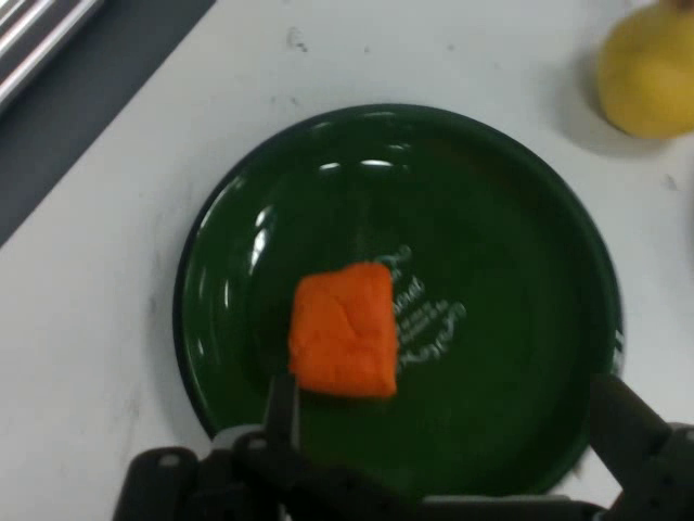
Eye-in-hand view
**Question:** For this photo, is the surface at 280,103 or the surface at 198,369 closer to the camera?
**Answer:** the surface at 198,369

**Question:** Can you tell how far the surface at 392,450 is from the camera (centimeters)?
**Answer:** 31.8 cm

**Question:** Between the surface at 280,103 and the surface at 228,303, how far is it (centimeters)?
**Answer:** 12.6 cm

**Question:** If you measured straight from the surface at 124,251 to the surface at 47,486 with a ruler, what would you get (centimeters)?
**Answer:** 12.3 cm

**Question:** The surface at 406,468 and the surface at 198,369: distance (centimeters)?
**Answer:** 11.0 cm

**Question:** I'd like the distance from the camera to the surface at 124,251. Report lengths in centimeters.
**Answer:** 35.6 cm

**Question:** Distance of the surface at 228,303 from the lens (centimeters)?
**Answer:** 33.6 cm

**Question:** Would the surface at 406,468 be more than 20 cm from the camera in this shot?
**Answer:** yes

